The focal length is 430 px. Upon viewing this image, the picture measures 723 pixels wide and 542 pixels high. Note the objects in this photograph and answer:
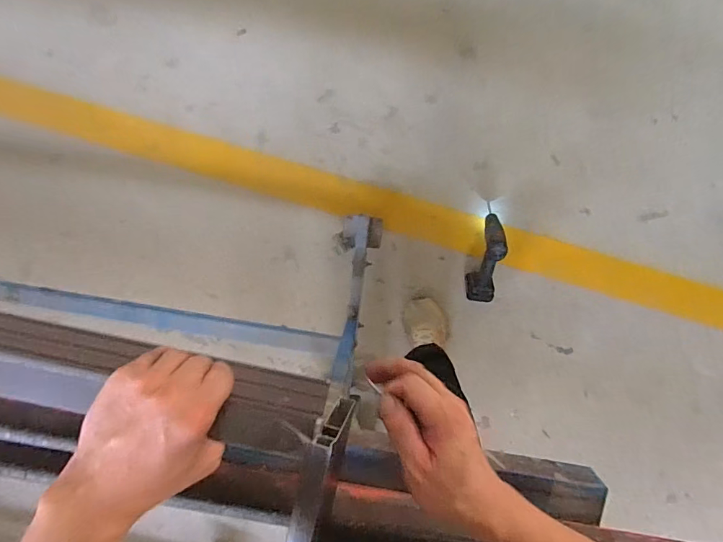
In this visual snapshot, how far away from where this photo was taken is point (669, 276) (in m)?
1.366

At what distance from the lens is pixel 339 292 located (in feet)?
4.099

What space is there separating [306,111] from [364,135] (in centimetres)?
17.6

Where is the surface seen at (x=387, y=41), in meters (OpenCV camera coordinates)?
(0.072, -0.638, 1.194)

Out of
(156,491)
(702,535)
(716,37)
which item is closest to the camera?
(156,491)

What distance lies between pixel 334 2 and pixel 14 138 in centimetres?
100.7

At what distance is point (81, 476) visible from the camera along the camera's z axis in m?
0.290

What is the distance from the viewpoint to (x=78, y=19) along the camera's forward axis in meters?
1.174

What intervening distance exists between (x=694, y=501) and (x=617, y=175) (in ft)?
3.317

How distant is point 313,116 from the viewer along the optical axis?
4.016ft

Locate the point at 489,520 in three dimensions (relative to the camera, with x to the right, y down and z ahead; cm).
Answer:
(9.9, 19.5, 33.5)

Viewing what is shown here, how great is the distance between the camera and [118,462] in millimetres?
293

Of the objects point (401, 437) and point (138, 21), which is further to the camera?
point (138, 21)

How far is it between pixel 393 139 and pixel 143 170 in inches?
29.44

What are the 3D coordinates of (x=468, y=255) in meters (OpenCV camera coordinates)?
(0.307, -0.045, 1.235)

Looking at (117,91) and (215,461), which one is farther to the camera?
(117,91)

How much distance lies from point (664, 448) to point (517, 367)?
20.45 inches

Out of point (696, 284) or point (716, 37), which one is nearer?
point (716, 37)

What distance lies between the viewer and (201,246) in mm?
1312

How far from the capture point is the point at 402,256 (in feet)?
4.010

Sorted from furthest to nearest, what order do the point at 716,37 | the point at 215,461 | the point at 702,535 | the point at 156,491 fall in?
the point at 702,535
the point at 716,37
the point at 215,461
the point at 156,491

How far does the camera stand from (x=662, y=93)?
3.942ft

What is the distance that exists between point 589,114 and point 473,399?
2.938ft
